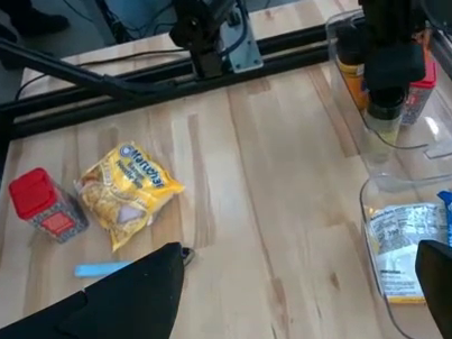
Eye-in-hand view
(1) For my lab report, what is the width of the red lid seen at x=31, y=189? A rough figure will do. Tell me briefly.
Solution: The true width of the red lid seen at x=31, y=189 is 5cm.
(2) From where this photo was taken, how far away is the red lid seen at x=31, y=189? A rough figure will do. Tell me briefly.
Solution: The depth of the red lid seen at x=31, y=189 is 44cm.
